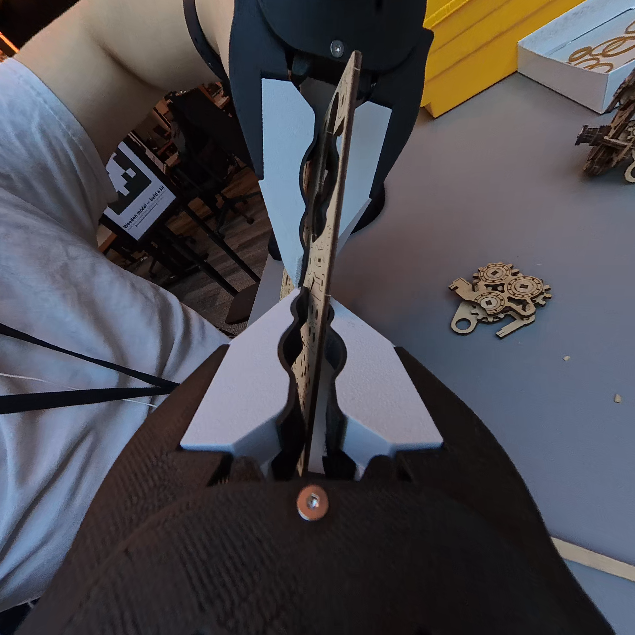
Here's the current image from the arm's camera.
Prompt: Camera distance of the spot at pixel (558, 366)? In centimetres, please. No need to be exact.
Response: In camera coordinates, the spot at pixel (558, 366) has a depth of 16 centimeters.

Prompt: Estimate the camera's range to the spot at pixel (287, 476). In centimetres, please. No need to be exact.
Response: In camera coordinates, the spot at pixel (287, 476) has a depth of 19 centimeters.

Prompt: Estimate depth: the spot at pixel (293, 468). In centimetres, please. No need to be exact.
Response: The scene depth at the spot at pixel (293, 468) is 19 centimeters.

Prompt: Depth of the spot at pixel (150, 245) minus depth of the spot at pixel (557, 250)? In centimetres, please. No need to be exact.
Response: The extra depth of the spot at pixel (150, 245) over the spot at pixel (557, 250) is 223 centimeters.

Prompt: I'm checking: the spot at pixel (190, 224) further than 240 centimeters from the camera? Return a boolean.
Response: True

Prompt: Say the depth of the spot at pixel (450, 62). In centimetres, please. No need to be exact.
Response: Looking through the camera, the spot at pixel (450, 62) is about 35 centimeters away.

Prompt: How distant is the spot at pixel (293, 468) from the spot at pixel (557, 250)? In centimetres, please. No need to be exact.
Response: The distance from the spot at pixel (557, 250) to the spot at pixel (293, 468) is 25 centimeters.

